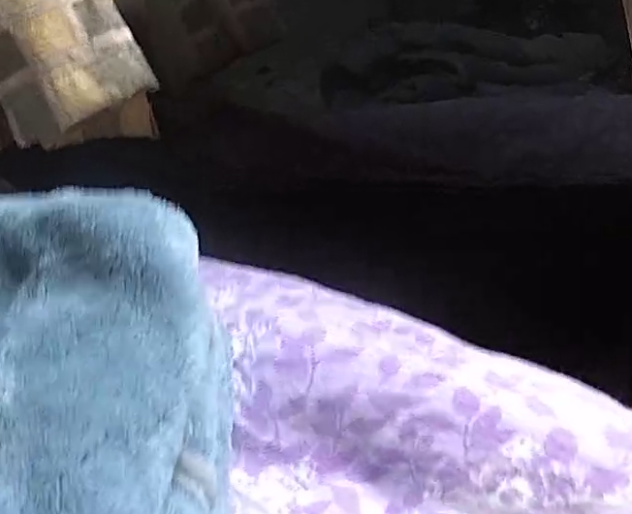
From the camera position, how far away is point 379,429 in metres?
0.178

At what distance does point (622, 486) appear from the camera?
135 millimetres

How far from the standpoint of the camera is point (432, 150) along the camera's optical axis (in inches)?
15.66

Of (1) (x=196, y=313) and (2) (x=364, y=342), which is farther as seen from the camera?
(2) (x=364, y=342)

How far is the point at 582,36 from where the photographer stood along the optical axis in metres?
0.310

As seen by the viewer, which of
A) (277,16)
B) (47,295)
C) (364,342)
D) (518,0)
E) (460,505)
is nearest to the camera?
(460,505)

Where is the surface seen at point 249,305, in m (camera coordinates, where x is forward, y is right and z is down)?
(0.244, -0.027, 0.020)

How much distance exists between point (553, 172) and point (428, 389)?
0.235 meters

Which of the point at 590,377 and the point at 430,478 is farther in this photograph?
the point at 590,377

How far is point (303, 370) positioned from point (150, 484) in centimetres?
10.0

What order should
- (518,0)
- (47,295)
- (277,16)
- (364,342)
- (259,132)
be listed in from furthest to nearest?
(259,132) → (277,16) → (518,0) → (364,342) → (47,295)

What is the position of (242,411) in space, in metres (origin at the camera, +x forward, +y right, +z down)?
(0.201, -0.025, 0.053)

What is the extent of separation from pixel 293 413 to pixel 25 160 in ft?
1.393

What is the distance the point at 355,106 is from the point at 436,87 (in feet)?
0.206

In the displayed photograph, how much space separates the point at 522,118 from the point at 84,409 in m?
0.320

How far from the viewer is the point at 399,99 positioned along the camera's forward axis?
390 mm

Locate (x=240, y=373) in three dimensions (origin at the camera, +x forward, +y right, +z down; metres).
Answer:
(0.213, -0.027, 0.042)

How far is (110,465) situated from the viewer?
108 mm

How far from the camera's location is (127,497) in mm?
104

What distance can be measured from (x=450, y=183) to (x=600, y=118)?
4.60 inches

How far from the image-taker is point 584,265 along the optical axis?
1.238ft

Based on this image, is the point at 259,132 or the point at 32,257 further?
the point at 259,132

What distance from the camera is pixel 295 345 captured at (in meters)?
0.216
